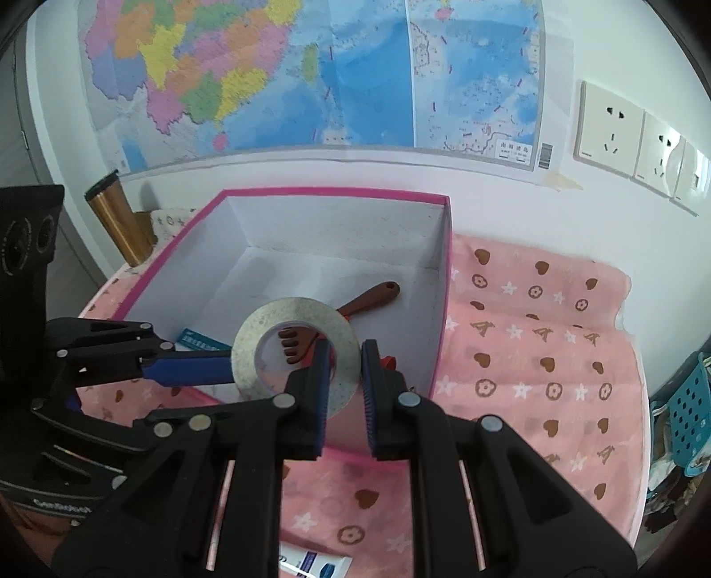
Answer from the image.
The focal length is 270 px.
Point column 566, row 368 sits 8 in from the camera.
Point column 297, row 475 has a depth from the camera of 7 in.
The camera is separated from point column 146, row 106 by 13 in.
